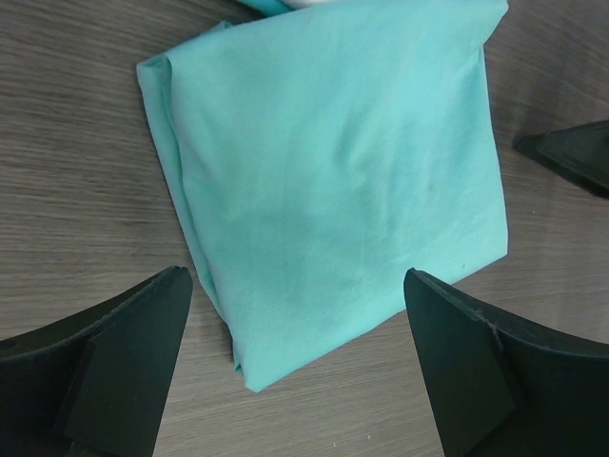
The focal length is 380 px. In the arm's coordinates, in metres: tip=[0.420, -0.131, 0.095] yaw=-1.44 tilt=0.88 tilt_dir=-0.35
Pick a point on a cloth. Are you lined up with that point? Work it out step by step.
Cloth: at (322, 133)
Where the gripper would land if lowered straight down: (250, 256)
Error right in the image ≈ 0.038 m
Error up in the image ≈ 0.063 m
Image right, in the arm's axes = (cos(yaw), sin(yaw)) = (cos(-1.44), sin(-1.44)) = (0.130, -0.991)
Image up, in the arm's axes = (-sin(yaw), cos(yaw)) = (0.991, 0.130)
Move = error right × image right + error up × image up = 0.038 × (0.130, -0.991) + 0.063 × (0.991, 0.130) = (0.067, -0.029) m
New position = tip + move = (0.420, -0.131) + (0.067, -0.029) = (0.487, -0.160) m
Distance to move = √(0.067² + (-0.029)²) = 0.073 m
Lined up (within 0.02 m)? 0.073 ≥ 0.02, so no
